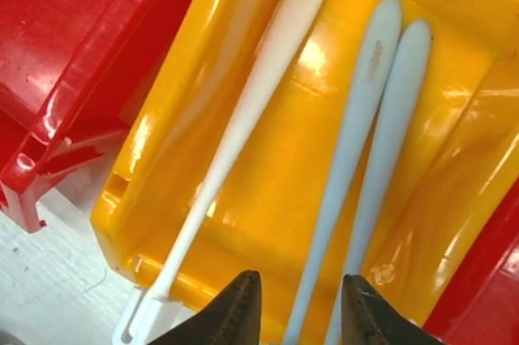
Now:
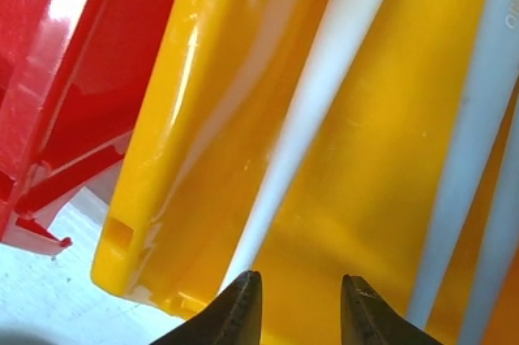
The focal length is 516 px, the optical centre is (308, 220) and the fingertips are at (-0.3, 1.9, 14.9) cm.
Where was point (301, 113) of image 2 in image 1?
[233, 135]
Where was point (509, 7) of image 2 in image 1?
[368, 70]
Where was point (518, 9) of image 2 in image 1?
[373, 73]
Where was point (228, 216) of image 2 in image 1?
[175, 205]
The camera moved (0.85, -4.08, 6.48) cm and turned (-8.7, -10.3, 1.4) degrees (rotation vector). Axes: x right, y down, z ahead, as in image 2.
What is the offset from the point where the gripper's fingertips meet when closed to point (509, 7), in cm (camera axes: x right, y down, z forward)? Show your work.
Same point in image 1: (368, 70)
Lens distortion: small
With the camera's turn undone = (368, 70) rotated by (8.7, 10.3, -1.4) degrees = (467, -31)
Disparity in x = 467 − 509 = -42 px
Pixels from centre = 467 − 308 = 159 px
Depth = (focal length × move right − pixels from centre × move ahead) ÷ disparity = (516 × 0.85 − 159 × 6.48) ÷ (-42) = (438.6 − 1030.32) ÷ (-42) = -591.72 ÷ (-42) = 14.1 cm
Right of the camera = (x − centre x) × depth ÷ focal length = (509 − 308) × 14.1 ÷ 516 = 5.5 cm
Down from the camera = (y − centre y) × depth ÷ focal length = (7 − 220) × 14.1 ÷ 516 = -5.8 cm
From the fingertips = (right, down, depth) − fingertips = (5.5, -5.8, 14.1) − (-0.3, 1.9, 14.9) = (5.8, -7.7, -0.8) cm
Between the fingers? no
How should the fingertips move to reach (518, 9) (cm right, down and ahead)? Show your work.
Same point in image 1: (373, 73)
Lens distortion: too large to triangulate
Estimated depth ≈ 13.4 cm
Right of the camera = (x − centre x) × depth ÷ focal length = (518 − 308) × 13.4 ÷ 516 = 5.5 cm
Down from the camera = (y − centre y) × depth ÷ focal length = (9 − 220) × 13.4 ÷ 516 = -5.5 cm
From the fingertips = (right, down, depth) − fingertips = (5.5, -5.5, 13.4) − (-0.3, 1.9, 14.9) = (5.8, -7.4, -1.5) cm
Between the fingers? no
